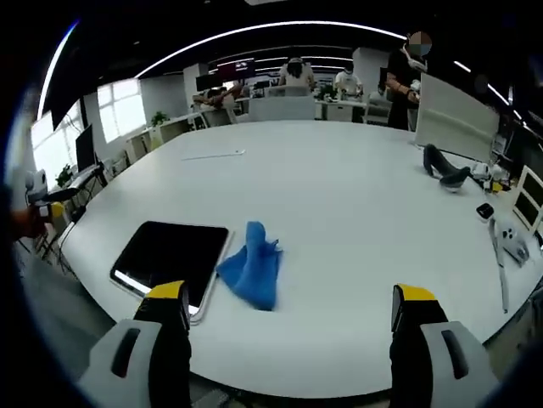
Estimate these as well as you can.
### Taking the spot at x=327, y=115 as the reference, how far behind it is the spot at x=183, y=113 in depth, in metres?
2.21

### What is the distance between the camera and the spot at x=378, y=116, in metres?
2.31

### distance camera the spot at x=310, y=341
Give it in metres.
0.15

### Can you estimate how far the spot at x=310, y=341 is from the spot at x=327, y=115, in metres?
2.80

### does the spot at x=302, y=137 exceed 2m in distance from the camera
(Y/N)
N

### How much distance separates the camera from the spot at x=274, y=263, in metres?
0.23

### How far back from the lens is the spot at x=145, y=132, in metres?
3.08

